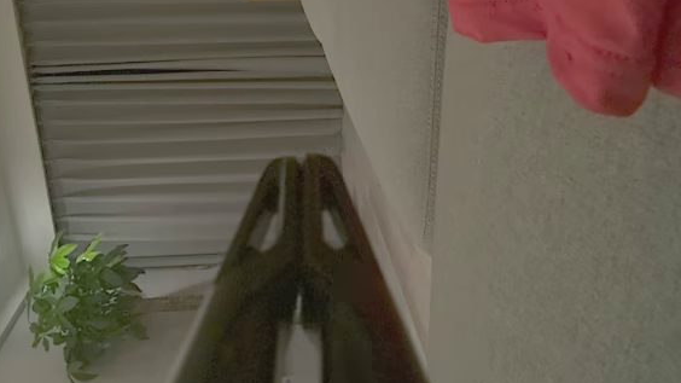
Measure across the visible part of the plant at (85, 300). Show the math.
True size ~ 69.6 cm
Opposite edges: (34, 341), (130, 266)
Size in pixels = sqrt((130 - 34)**2 + (341 - 266)**2) = 122 px
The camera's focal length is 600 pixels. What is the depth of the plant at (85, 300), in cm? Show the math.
Distance = focal length * true size / size in pixels = 600 * 69.6 / 122 = 342.3 cm
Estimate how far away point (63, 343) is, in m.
3.397
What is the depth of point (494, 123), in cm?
29.2
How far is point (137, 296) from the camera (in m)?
3.646
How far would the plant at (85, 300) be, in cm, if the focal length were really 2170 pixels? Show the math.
Distance = focal length * true size / size in pixels = 2170 * 69.6 / 122 = 1238.0 cm
